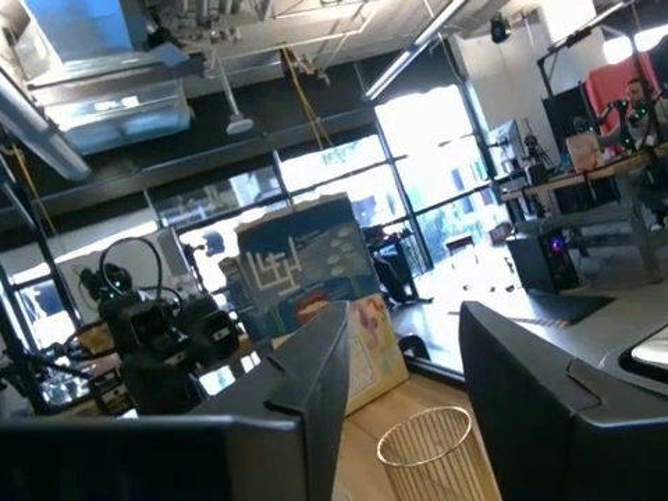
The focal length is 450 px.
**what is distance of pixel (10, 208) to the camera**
~13.3 feet

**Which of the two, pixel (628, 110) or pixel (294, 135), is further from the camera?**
pixel (294, 135)

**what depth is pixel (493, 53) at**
~15.4 feet

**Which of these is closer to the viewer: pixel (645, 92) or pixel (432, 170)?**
pixel (645, 92)

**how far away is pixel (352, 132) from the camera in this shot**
~16.1 feet

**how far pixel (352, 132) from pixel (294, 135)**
~2.1 feet

